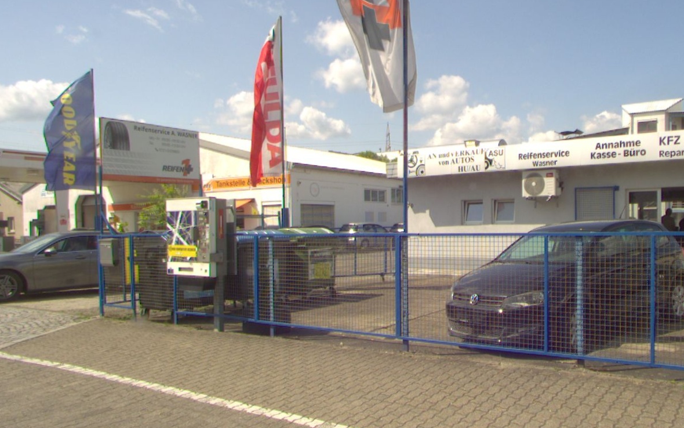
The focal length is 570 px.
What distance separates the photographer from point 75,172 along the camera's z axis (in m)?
18.4

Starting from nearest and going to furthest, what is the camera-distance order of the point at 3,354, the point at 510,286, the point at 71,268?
the point at 510,286 → the point at 3,354 → the point at 71,268

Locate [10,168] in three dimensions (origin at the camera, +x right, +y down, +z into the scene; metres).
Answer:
(-15.81, -2.07, 30.33)

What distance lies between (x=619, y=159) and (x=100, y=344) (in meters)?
11.2

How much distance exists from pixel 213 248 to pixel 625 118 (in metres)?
76.9

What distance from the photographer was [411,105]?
21.5ft

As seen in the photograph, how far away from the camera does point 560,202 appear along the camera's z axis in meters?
14.3

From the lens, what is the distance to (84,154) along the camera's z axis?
18.5 meters

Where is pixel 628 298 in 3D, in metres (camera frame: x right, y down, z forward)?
(2.50, 0.71, 4.67)

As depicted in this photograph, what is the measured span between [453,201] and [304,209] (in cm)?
1609

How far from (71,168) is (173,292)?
10927 mm

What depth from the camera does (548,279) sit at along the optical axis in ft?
17.0

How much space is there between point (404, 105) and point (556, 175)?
854 cm

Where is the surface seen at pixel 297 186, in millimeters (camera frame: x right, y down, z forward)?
(-2270, -1381, 31061)

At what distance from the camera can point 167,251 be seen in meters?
8.64

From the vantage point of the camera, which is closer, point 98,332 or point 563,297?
point 563,297

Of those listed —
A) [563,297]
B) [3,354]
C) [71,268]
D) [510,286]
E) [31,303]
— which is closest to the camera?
[563,297]

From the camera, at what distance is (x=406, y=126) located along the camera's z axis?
20.4 ft

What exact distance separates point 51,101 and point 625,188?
1657cm

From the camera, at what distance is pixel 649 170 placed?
42.2 feet

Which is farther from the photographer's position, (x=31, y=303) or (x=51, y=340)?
(x=31, y=303)

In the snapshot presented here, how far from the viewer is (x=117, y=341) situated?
7.60 metres

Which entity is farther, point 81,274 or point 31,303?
point 81,274
